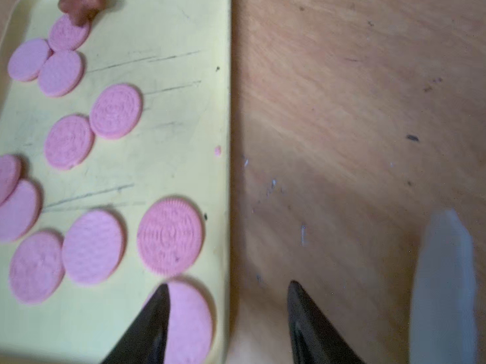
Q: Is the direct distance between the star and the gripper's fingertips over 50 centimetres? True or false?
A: False
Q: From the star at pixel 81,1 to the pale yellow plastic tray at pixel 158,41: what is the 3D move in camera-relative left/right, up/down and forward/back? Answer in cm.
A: Right: 7.2 centimetres / down: 4.0 centimetres / back: 1.3 centimetres
